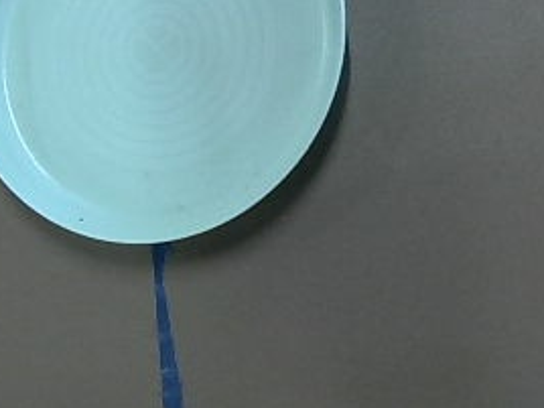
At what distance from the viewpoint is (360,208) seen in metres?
0.419

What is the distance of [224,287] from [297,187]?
2.23 inches

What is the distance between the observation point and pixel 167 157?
1.446 ft

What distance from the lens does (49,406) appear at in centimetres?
44.5

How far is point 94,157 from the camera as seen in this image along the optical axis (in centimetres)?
45.0

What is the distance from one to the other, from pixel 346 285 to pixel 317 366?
0.126 ft

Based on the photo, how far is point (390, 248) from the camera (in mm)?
413

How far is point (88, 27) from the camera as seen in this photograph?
0.458m

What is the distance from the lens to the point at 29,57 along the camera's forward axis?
463 mm

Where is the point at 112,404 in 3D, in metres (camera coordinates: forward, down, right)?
(0.437, 0.094, -0.074)

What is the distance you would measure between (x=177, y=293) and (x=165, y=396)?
0.048 meters

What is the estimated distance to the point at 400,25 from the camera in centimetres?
42.4

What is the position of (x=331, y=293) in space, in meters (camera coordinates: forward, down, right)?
(0.418, 0.040, 0.027)

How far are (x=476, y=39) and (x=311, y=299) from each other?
0.446 feet

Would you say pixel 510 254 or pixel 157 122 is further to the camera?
pixel 157 122

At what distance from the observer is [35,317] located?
17.78 inches

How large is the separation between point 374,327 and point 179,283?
0.093m

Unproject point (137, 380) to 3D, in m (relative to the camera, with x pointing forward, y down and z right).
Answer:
(0.436, 0.082, -0.063)

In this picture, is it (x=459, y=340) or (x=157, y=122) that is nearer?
(x=459, y=340)

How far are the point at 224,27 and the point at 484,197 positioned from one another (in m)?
0.143
